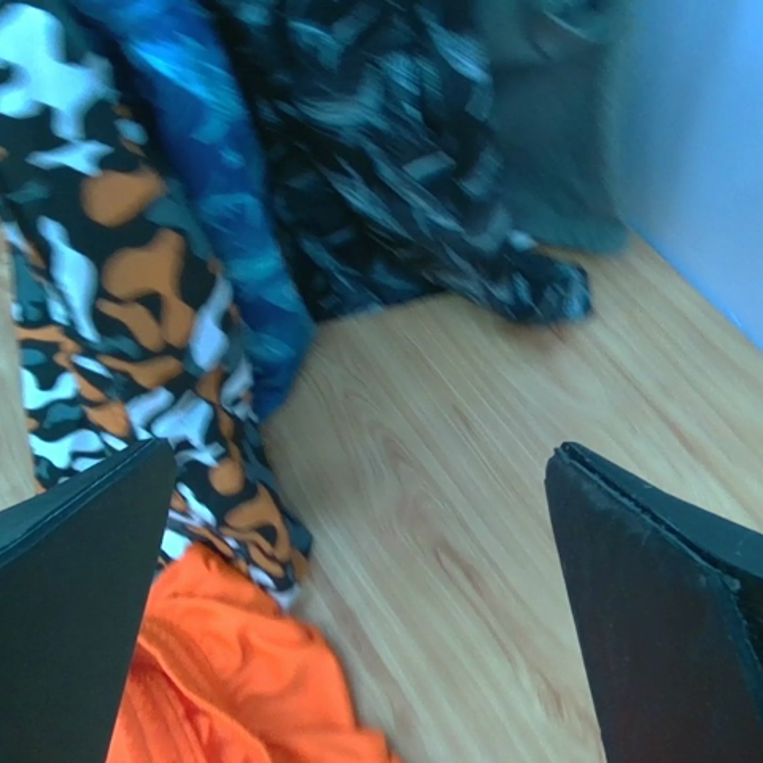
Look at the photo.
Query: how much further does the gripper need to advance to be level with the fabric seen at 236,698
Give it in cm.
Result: 5.1 centimeters forward.
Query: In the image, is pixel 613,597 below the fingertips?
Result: Yes.
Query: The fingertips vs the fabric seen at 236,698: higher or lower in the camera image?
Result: The fingertips are higher in the camera image.
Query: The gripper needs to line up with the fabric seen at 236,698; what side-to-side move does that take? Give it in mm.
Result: Estimate: 85 millimeters to the left.
